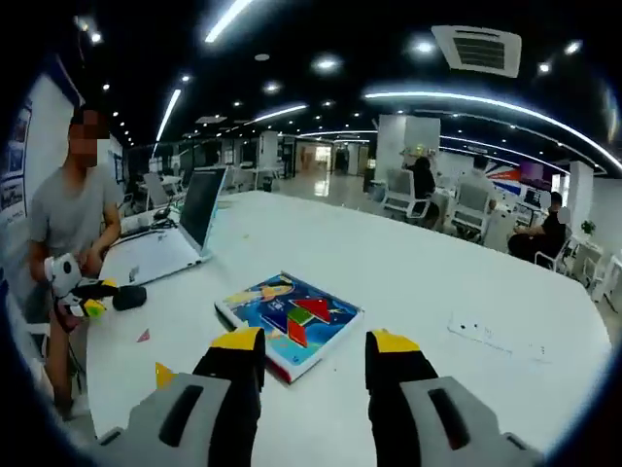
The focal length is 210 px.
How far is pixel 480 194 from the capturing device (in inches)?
60.87

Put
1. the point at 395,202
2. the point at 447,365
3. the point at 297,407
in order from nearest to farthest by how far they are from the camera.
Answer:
the point at 297,407 → the point at 447,365 → the point at 395,202

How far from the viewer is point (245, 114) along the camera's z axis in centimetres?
385.9

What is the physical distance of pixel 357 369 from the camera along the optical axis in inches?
8.45

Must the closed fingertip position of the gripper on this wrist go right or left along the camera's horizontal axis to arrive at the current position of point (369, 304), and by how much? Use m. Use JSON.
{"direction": "right", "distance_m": 0.088}

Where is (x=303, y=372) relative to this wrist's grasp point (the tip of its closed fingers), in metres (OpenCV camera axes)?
(-0.023, 0.106, 0.076)

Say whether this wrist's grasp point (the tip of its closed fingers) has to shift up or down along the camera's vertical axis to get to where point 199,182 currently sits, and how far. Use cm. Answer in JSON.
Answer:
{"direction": "up", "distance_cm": 21.2}

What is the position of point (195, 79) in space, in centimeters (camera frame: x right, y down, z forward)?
(-187.3, -247.4, 213.0)

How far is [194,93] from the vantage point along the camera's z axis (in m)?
2.568

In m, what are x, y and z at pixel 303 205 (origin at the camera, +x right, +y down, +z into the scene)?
(-0.052, -0.150, 1.036)

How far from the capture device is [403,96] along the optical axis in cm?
264.8

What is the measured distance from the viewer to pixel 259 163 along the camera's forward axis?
4.486 m

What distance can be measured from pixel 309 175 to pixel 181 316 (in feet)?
15.646

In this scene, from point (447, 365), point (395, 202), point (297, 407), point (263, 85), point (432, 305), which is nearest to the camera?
point (297, 407)

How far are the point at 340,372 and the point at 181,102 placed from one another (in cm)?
452.9

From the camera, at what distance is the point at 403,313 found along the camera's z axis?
0.315 metres

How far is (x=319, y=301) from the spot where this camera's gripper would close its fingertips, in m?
0.207

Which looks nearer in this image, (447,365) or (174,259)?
(447,365)

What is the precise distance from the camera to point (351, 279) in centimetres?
41.5

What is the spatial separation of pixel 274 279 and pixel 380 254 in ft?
1.000

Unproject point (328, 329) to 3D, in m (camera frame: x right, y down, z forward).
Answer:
(0.021, 0.134, 0.270)

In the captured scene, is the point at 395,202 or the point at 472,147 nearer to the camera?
the point at 395,202

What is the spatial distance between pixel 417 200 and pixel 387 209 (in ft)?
1.261

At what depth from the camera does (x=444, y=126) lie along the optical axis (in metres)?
3.156

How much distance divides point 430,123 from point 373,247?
3.911m

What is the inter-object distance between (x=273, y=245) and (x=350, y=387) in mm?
422

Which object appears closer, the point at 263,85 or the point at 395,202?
the point at 395,202
